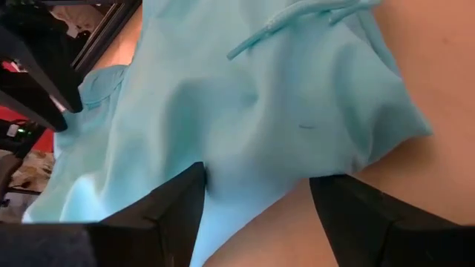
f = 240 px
(1) how far to the teal cloth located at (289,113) from the fingertips
Measure in inches. Return JSON.
Solution: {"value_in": 1.2}
